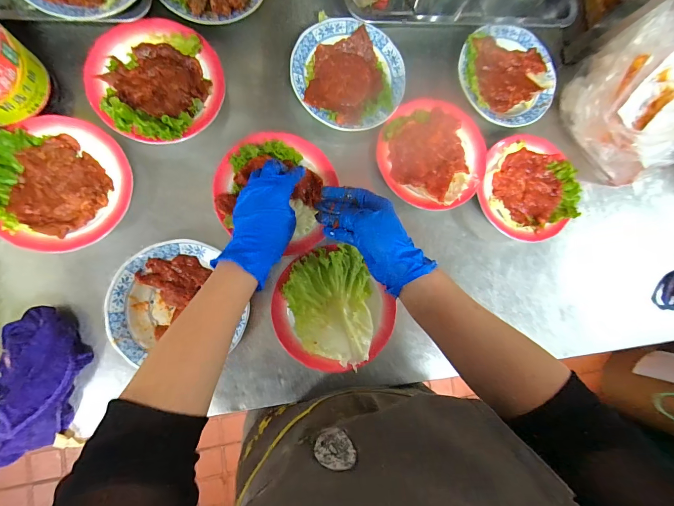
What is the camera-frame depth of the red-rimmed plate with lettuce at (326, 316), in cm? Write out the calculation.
Edge pixels: (333, 244), (333, 373)
True span across the line of sight ≈ 17.9 cm
Span in pixels = 373 − 244 = 129 px
Focal length ≈ 330 px
Depth = focal length × true span ÷ span in pixels = 330 × 17.9 ÷ 129 = 45.8 cm
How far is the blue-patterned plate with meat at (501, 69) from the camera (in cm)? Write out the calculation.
Edge pixels: (507, 25), (507, 127)
True span across the line of sight ≈ 16.6 cm
Span in pixels = 127 − 25 = 102 px
Depth = focal length × true span ÷ span in pixels = 330 × 16.6 ÷ 102 = 53.7 cm
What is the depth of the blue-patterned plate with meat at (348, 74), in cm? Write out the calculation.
Edge pixels: (290, 74), (405, 74)
True span across the line of sight ≈ 17.3 cm
Span in pixels = 405 − 290 = 115 px
Depth = focal length × true span ÷ span in pixels = 330 × 17.3 ÷ 115 = 49.6 cm
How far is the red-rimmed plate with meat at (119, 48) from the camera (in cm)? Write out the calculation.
Edge pixels: (82, 79), (225, 79)
True span across the line of sight ≈ 19.0 cm
Span in pixels = 225 − 82 = 143 px
Depth = focal length × true span ÷ span in pixels = 330 × 19.0 ÷ 143 = 43.8 cm
